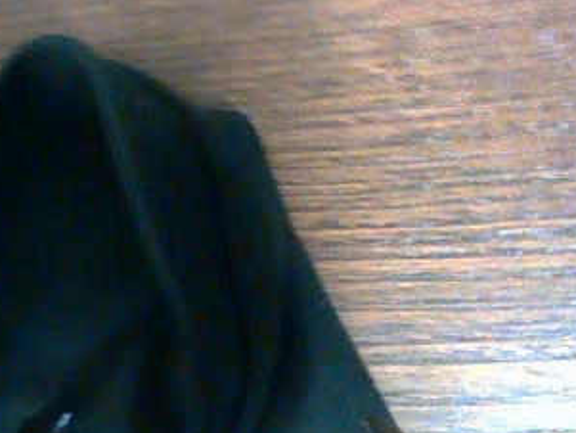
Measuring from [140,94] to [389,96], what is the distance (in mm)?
52

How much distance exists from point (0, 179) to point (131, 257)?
36 millimetres

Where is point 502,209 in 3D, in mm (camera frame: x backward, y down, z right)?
(-128, -1, 42)

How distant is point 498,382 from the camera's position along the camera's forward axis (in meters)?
0.128

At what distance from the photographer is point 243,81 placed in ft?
0.432

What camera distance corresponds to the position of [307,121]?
0.131 metres

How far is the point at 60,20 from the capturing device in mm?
135

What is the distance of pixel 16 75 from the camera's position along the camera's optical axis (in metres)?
0.134

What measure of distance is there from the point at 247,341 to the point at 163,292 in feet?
0.067

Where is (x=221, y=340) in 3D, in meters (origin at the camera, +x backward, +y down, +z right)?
(-0.129, 0.026, -0.014)

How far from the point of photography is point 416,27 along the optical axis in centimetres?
12.9

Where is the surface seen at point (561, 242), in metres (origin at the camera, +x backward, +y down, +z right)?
(-0.127, 0.005, 0.052)

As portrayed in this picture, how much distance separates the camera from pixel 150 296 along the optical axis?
131mm

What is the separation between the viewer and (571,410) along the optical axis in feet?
0.418

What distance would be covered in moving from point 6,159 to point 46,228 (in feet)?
0.061

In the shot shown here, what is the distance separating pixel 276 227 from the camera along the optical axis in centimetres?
13.0

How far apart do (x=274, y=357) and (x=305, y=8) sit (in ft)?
0.239

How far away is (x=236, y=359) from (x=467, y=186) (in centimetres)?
5.8
